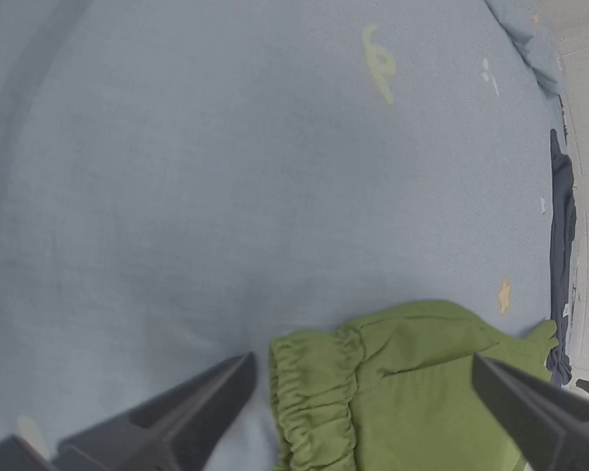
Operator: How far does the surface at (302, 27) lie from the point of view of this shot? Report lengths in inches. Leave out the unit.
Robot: 3.9
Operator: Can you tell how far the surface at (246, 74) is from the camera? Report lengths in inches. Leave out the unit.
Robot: 3.5
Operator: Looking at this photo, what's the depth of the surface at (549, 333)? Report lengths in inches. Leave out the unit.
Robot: 8.8
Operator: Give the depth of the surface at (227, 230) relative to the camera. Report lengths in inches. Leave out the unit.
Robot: 3.3
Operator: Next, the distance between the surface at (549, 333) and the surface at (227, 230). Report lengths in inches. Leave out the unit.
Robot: 16.5
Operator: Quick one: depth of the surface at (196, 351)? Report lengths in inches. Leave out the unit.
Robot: 3.1
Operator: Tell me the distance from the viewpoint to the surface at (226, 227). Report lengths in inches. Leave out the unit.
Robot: 3.3
